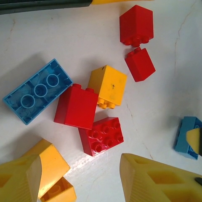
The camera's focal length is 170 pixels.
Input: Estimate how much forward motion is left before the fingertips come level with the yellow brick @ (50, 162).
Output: about 4cm
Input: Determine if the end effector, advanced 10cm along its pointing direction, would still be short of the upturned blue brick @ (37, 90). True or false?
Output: false
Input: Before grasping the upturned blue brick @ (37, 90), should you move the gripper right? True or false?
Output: false
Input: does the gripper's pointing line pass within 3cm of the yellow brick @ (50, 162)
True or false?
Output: false
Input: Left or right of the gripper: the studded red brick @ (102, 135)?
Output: right
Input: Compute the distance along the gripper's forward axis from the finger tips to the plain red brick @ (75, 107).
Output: about 8cm
